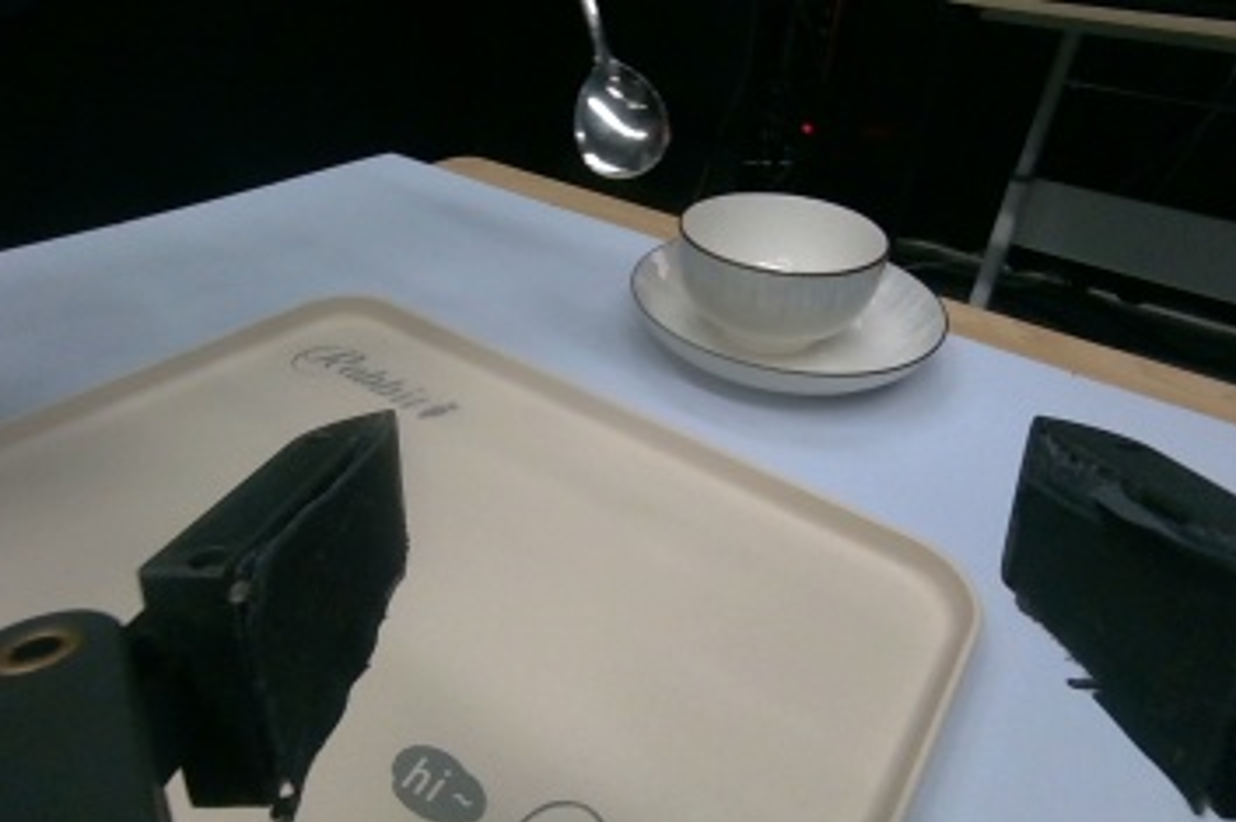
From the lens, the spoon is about 31.2 cm away.
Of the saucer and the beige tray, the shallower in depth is the beige tray.
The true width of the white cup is 10.2 cm.
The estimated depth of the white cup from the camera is 44.9 cm.
